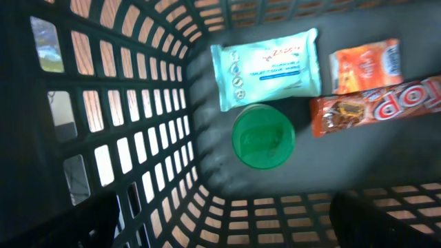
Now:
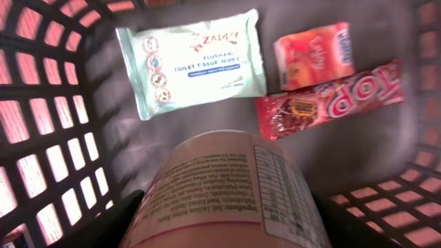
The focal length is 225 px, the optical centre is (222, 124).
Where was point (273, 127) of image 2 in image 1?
[323, 123]
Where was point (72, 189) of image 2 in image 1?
[177, 150]
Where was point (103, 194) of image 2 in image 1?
[190, 161]
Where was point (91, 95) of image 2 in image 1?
[188, 89]
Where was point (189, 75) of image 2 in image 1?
[260, 78]
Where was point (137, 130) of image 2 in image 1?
[216, 117]
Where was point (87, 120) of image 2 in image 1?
[185, 107]
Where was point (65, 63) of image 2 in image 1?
[177, 66]
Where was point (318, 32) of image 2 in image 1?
[369, 47]
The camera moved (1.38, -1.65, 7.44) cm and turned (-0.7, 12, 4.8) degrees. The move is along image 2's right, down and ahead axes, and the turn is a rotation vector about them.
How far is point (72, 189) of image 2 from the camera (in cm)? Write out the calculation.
Same point in image 1: (177, 150)
Lens distortion: small
Corrected for the turn = (177, 150) rotated by (0.7, -12, -4.8) degrees = (128, 155)
Parallax in x = 128 - 72 = 56 px
Pixels from centre = 128 - 222 = -94 px
Depth = (focal length × move right - pixels from centre × move ahead) / parallax = (225 × 1.38 - (-94) × 7.44) / 56 = (310.5 - (-699.36)) / 56 = 1009.86 / 56 = 18.0 cm
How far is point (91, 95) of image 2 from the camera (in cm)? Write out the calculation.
Same point in image 1: (188, 89)
Lens distortion: small
Corrected for the turn = (188, 89) rotated by (0.7, -12, -4.8) degrees = (134, 89)
Parallax in x = 134 - 91 = 43 px
Pixels from centre = 134 - 222 = -88 px
Depth = (focal length × move right - pixels from centre × move ahead) / parallax = (225 × 1.38 - (-88) × 7.44) / 43 = (310.5 - (-654.72)) / 43 = 965.22 / 43 = 22.4 cm
